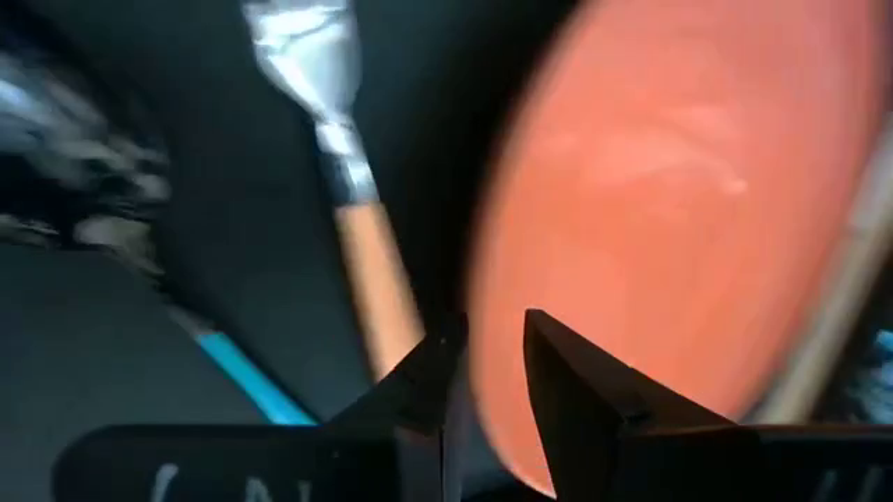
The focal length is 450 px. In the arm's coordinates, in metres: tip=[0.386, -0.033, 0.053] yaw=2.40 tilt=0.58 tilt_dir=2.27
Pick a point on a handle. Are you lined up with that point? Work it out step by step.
Handle: pixel (380, 283)
Going straight down, the gripper lands at: (398, 262)
Offset right in the image ≈ -0.008 m
Offset up in the image ≈ -0.005 m
Image right, in the arm's axes = (cos(yaw), sin(yaw)) = (cos(2.40), sin(2.40)) = (-0.737, 0.675)
Image up, in the arm's axes = (-sin(yaw), cos(yaw)) = (-0.675, -0.737)
Move = offset right × image right + offset up × image up = -0.008 × (-0.737, 0.675) + (-0.005) × (-0.675, -0.737) = (0.009, -0.002) m
Goal = tip + move = (0.386, -0.033) + (0.009, -0.002) = (0.395, -0.035) m
Length of the move = √(0.009² + (-0.002)²) = 0.009 m
Lined up (within 0.02 m)? 0.009 < 0.02, so yes
